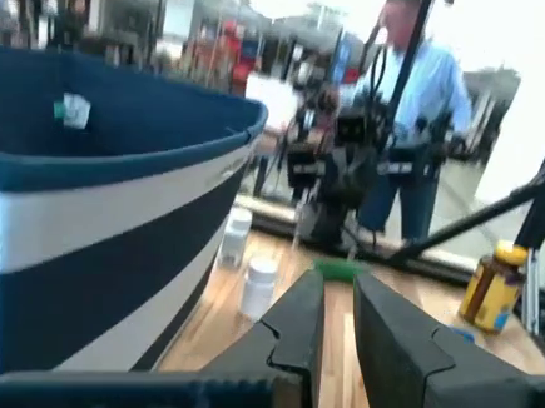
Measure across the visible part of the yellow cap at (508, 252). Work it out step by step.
Real span ~ 4.5 cm
Endpoints: (497, 247), (525, 260)
Span in pixels = sqrt((525 - 497)**2 + (260 - 247)**2) = 31 px
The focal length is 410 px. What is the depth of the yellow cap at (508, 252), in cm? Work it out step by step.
Depth = focal length * real span / span in pixels = 410 * 4.5 / 31 = 59.5 cm
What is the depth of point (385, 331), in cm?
7.6
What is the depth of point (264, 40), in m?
3.666
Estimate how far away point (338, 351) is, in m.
0.503
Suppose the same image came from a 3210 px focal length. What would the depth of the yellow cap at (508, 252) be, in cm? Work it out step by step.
Depth = focal length * real span / span in pixels = 3210 * 4.5 / 31 = 466.0 cm
